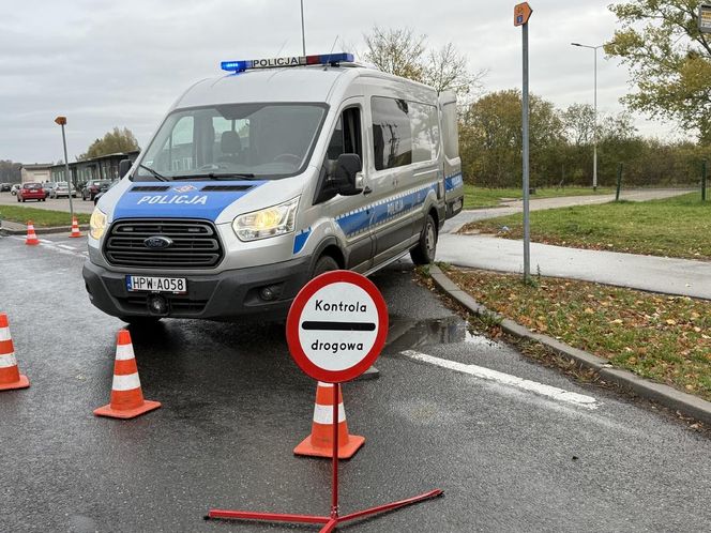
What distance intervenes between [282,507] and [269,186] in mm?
3200

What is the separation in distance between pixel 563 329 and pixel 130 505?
4.40 metres

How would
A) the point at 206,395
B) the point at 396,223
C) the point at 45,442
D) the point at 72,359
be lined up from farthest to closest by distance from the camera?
the point at 396,223
the point at 72,359
the point at 206,395
the point at 45,442

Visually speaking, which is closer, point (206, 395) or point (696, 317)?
point (206, 395)

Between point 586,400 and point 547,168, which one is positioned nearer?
point 586,400

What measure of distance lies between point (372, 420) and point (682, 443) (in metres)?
1.94

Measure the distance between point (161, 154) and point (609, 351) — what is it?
469 cm

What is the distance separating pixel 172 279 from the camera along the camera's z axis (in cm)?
567

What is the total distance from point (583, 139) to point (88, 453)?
6491cm

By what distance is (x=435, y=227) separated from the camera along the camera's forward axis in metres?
10.4

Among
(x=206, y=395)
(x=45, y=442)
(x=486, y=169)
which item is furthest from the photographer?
(x=486, y=169)

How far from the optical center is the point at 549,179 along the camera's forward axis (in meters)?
63.2

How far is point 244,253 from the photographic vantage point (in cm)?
561

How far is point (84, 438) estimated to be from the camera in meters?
4.34

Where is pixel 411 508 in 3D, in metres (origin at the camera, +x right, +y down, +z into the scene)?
(0.28, 1.22, 3.42)

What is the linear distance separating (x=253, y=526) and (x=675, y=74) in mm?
32536

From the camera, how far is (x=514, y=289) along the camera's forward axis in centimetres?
834

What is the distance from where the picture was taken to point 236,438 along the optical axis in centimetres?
431

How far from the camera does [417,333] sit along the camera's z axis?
22.5 ft

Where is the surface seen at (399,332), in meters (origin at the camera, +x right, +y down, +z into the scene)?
(0.45, 0.67, 6.91)

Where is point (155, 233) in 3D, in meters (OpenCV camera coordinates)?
(-1.68, -0.27, 5.72)

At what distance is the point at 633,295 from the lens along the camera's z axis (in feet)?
26.1
